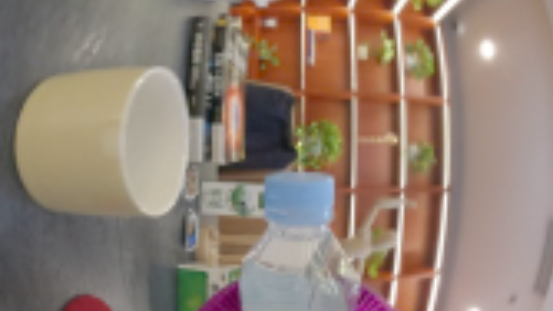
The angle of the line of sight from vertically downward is 86°.
